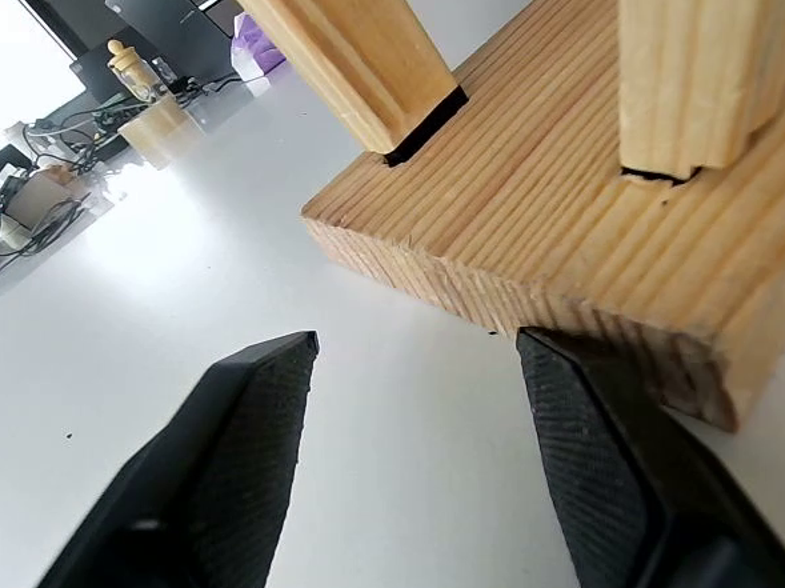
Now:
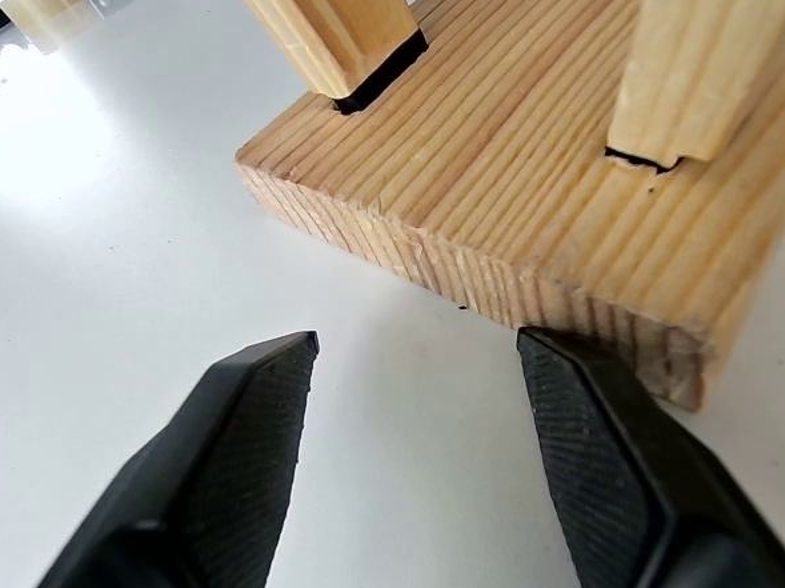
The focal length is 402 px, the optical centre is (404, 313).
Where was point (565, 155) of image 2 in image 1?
moved
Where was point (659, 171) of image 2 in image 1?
moved
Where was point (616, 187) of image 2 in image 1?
moved
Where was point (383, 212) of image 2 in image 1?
moved
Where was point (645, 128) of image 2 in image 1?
moved
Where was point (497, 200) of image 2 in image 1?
moved
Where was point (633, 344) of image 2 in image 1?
on the gripper
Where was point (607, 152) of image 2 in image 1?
moved
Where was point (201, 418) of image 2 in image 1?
on the gripper
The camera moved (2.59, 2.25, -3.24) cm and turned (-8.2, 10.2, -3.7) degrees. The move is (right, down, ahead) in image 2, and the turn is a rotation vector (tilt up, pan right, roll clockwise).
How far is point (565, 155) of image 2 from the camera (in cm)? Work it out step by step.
Same point in image 1: it moved, so can't triangulate
Depth ≈ 10.0 cm
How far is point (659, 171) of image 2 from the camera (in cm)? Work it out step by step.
Same point in image 1: it moved, so can't triangulate
Depth ≈ 8.8 cm
